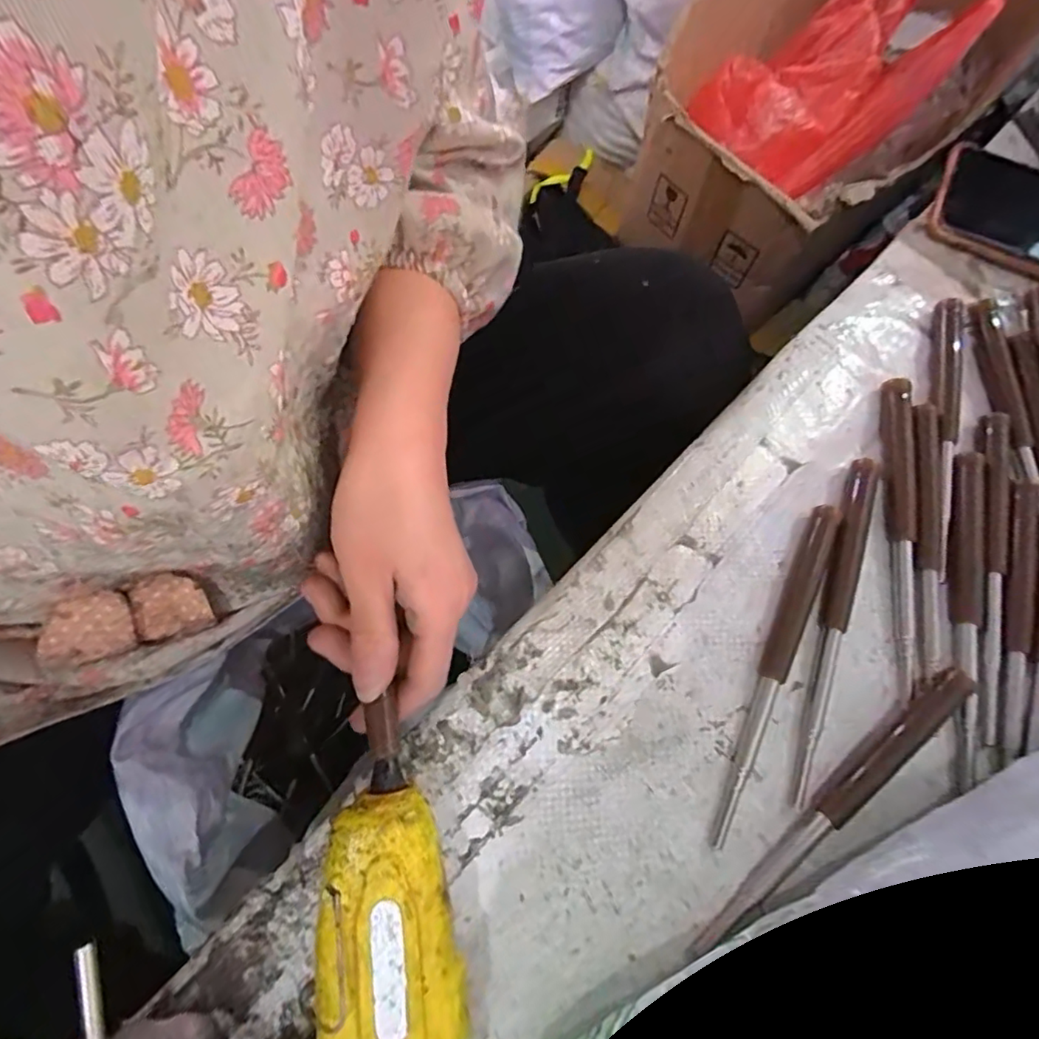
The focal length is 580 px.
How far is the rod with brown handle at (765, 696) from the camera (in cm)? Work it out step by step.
Edges: (828, 505), (713, 849)
Actual size ≈ 17.6 cm
Apparent size = √((828 − 713)² + (849 − 505)²) = 363 px
Depth = focal length × actual size / apparent size = 580 × 17.6 / 363 = 28.1 cm
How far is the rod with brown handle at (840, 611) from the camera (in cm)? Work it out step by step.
Edges: (866, 458), (796, 808)
Actual size ≈ 18.1 cm
Apparent size = √((866 − 796)² + (808 − 458)²) = 357 px
Depth = focal length × actual size / apparent size = 580 × 18.1 / 357 = 29.4 cm
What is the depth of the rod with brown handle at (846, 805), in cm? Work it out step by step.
Edges: (689, 950), (965, 674)
Actual size ≈ 18.1 cm
Apparent size = √((965 − 689)² + (950 − 674)²) = 390 px
Depth = focal length × actual size / apparent size = 580 × 18.1 / 390 = 26.9 cm
